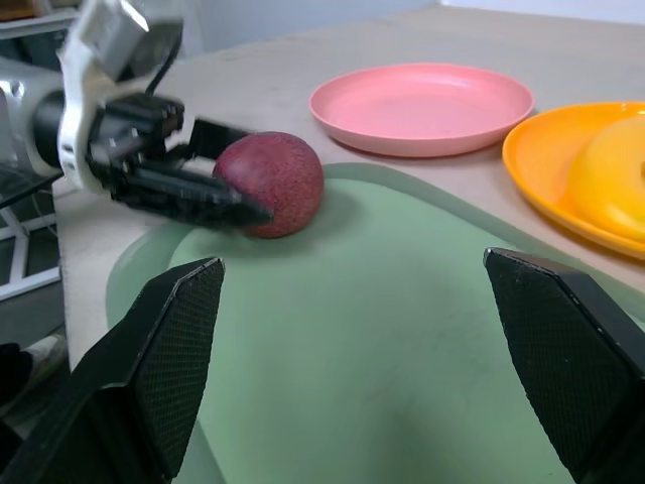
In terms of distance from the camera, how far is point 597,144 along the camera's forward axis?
24.2 centimetres

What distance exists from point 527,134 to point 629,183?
89 millimetres

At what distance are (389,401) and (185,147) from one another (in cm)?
20.2

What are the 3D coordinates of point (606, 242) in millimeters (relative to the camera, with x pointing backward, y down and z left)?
(-200, 0, -148)

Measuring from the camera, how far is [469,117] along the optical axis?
35.3 centimetres

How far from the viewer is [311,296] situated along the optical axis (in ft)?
0.661

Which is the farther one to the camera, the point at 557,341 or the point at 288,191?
the point at 288,191

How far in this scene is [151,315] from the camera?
68 mm

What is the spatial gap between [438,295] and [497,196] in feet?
0.345

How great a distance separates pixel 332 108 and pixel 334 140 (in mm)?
61

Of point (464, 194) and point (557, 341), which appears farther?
point (464, 194)

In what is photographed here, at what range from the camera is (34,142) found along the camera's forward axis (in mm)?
221

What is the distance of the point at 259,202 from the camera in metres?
0.205

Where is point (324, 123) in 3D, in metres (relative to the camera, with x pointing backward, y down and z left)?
(-0.329, -0.098, -0.006)

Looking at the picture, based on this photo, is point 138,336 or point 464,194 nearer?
point 138,336

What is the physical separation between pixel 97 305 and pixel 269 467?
0.442ft

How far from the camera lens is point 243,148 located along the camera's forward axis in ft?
0.702

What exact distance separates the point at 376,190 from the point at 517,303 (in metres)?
0.190

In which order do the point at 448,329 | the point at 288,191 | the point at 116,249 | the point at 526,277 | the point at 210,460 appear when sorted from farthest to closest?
the point at 116,249, the point at 288,191, the point at 448,329, the point at 210,460, the point at 526,277

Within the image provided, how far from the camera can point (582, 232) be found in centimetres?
20.9

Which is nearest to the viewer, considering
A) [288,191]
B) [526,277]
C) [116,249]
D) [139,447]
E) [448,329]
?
[139,447]

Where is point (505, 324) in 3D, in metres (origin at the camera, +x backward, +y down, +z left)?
(-0.094, 0.020, -0.045)

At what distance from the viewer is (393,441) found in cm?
14.3
